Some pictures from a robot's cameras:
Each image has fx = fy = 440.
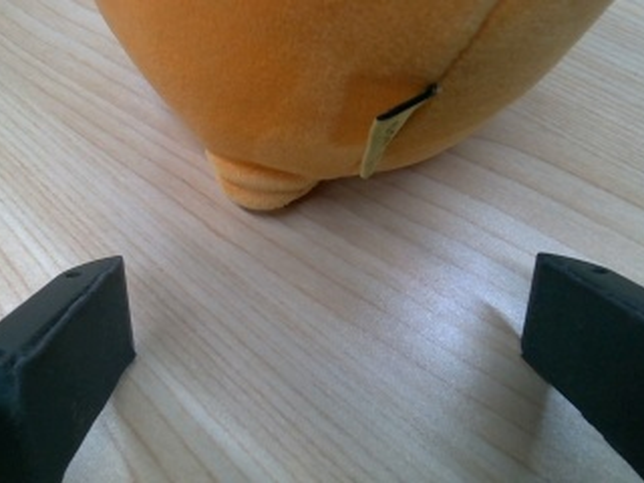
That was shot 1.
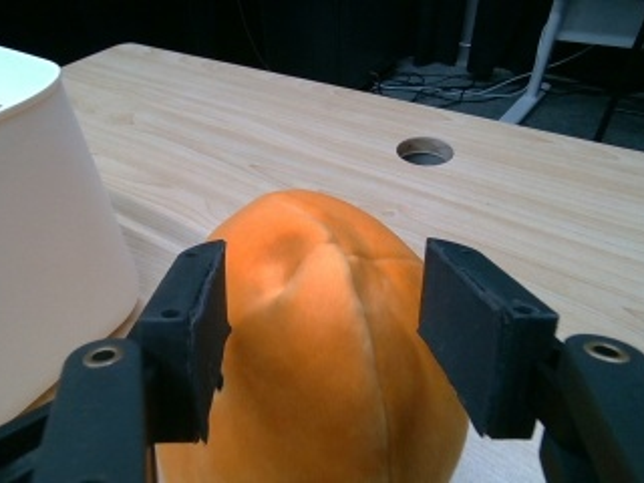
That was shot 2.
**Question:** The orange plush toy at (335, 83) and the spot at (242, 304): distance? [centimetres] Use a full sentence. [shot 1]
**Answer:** Between the orange plush toy at (335, 83) and the spot at (242, 304), the distance is 6.0 cm.

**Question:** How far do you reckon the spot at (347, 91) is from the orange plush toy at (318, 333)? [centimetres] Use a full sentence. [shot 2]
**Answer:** Measured in 3D, the distance from the spot at (347, 91) to the orange plush toy at (318, 333) is 45.3 cm.

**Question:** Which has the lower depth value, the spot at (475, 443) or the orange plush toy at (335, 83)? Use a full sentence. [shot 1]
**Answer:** The nearer to the camera, of the spot at (475, 443) and the orange plush toy at (335, 83), is the orange plush toy at (335, 83).

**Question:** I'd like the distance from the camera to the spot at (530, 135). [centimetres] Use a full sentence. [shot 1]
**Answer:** From the lens, the spot at (530, 135) is about 13.7 cm away.

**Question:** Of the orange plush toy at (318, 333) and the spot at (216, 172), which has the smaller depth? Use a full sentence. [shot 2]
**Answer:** Between the orange plush toy at (318, 333) and the spot at (216, 172), the one that comes first in depth is the orange plush toy at (318, 333).

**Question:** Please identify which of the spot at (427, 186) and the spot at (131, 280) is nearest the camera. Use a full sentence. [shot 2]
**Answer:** Between the spot at (427, 186) and the spot at (131, 280), the lens is nearest to the spot at (131, 280).

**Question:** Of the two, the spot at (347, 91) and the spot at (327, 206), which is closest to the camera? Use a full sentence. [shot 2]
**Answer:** Comparing the spot at (347, 91) and the spot at (327, 206), the smaller distance from the camera belongs to the spot at (327, 206).

